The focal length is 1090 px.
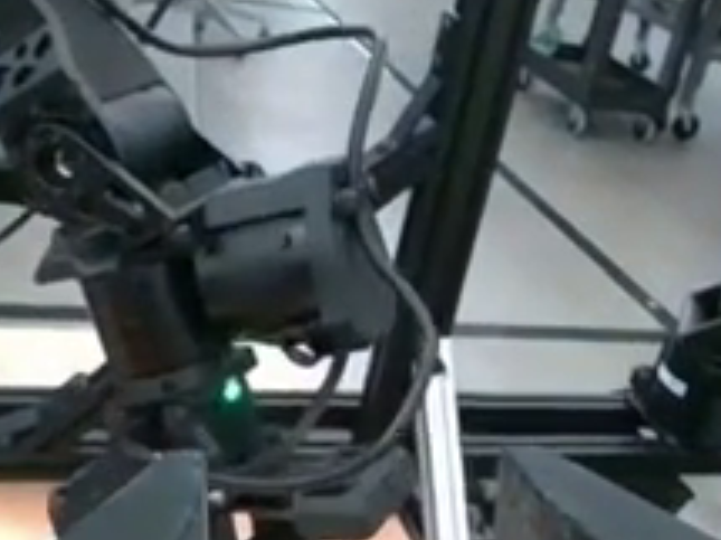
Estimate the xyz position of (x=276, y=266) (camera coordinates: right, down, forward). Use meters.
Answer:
(-0.034, -0.001, 0.424)

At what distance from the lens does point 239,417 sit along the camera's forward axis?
0.472m

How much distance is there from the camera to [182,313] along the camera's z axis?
1.474 ft

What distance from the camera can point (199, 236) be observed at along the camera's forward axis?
1.431 feet

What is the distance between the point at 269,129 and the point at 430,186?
306.6 centimetres

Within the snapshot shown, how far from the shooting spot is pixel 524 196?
3806 millimetres

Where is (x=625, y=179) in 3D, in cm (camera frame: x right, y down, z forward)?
(96.7, -33.3, 416.2)

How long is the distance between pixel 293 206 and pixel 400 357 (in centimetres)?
25.5

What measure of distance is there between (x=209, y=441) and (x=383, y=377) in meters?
0.225

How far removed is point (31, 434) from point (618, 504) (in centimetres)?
57.3

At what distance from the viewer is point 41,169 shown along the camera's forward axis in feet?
1.406

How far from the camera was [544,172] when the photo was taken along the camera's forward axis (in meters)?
4.060

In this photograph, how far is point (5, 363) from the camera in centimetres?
70.3

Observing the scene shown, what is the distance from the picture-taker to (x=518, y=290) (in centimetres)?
310.9

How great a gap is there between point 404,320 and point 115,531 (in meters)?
0.579

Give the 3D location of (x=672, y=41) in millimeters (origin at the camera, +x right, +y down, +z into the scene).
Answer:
(1261, -932, 4627)

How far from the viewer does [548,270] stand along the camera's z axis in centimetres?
328.1

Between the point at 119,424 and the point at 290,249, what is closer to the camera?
the point at 290,249

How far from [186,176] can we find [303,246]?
0.075 meters
